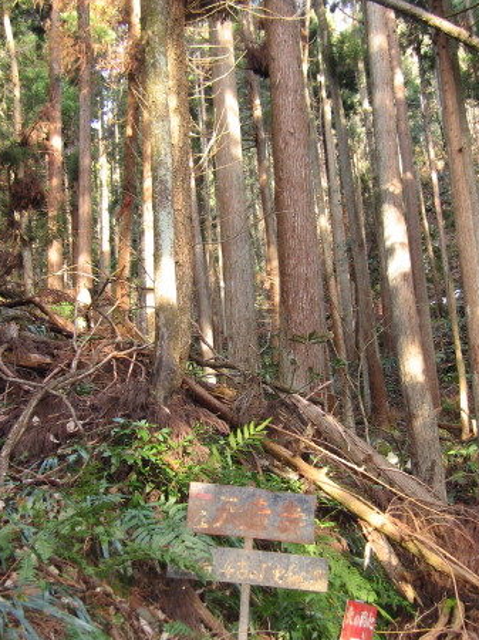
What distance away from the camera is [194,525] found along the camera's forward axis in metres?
4.40

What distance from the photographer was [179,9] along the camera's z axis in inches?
272

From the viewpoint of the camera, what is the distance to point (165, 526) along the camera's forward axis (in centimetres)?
471

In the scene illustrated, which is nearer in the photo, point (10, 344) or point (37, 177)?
point (10, 344)

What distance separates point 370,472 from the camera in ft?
20.1

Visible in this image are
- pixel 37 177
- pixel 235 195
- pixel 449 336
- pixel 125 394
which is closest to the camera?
pixel 125 394

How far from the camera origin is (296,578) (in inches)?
170

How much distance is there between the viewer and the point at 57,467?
5.62 m

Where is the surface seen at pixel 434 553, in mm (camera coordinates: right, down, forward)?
(1524, 1828, 5289)

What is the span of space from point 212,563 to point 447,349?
71.0 feet

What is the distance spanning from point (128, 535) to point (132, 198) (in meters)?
8.24

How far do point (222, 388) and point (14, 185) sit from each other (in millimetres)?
10481

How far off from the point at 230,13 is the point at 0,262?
9729mm

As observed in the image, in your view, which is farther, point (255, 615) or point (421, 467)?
point (421, 467)

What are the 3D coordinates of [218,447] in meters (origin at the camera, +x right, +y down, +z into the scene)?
(-0.19, 1.13, 6.08)

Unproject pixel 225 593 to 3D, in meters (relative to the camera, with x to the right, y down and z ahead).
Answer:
(-0.11, 2.09, 5.15)

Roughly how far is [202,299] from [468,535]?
45.3 feet

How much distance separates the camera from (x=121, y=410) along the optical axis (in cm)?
610

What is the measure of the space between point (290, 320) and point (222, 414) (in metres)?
2.74

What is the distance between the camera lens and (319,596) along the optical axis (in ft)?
16.6

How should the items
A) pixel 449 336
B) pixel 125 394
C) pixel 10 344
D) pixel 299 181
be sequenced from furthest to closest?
1. pixel 449 336
2. pixel 299 181
3. pixel 10 344
4. pixel 125 394

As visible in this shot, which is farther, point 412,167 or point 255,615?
point 412,167

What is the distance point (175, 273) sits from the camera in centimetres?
647
